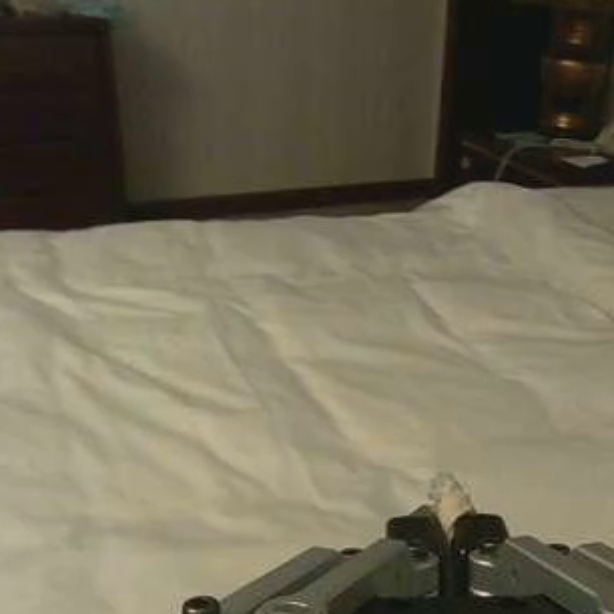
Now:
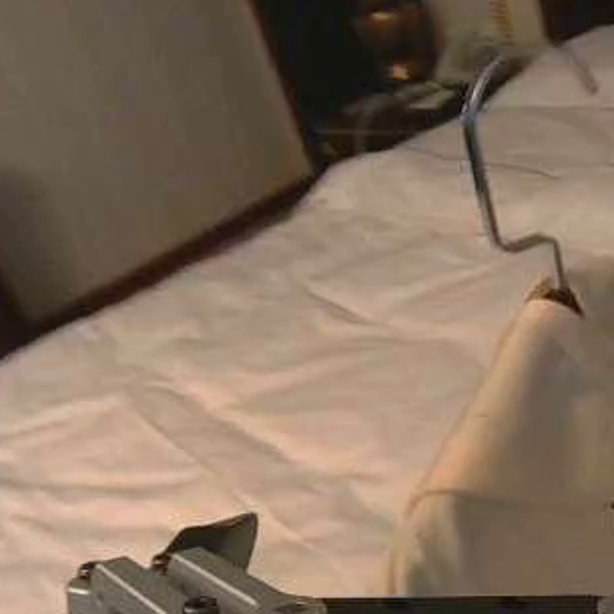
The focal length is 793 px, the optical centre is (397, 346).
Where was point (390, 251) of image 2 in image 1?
[499, 282]
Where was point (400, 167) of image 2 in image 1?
[536, 210]
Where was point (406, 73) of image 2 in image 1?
[568, 125]
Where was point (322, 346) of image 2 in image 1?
[405, 340]
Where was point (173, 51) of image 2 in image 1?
[360, 14]
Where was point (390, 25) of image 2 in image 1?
[574, 75]
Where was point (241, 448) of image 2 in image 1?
[299, 401]
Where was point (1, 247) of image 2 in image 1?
[128, 122]
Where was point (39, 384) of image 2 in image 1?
[128, 260]
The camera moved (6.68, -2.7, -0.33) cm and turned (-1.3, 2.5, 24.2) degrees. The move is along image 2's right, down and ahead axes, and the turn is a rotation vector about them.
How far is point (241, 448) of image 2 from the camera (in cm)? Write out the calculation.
Same point in image 1: (299, 401)
Lens distortion: small
Without the rotation = (299, 401) rotated by (1.3, -2.5, -24.2) degrees = (293, 426)
Shift in x = 293 - 241 = 52 px
Pixels from centre = 293 - 397 = -104 px
Depth = (focal length × move right - pixels from centre × move ahead) / shift = (793 × 6.68 - (-104) × (-0.33)) / 52 = (5297.24 - 34.32) / 52 = 5262.92 / 52 = 101.2 cm
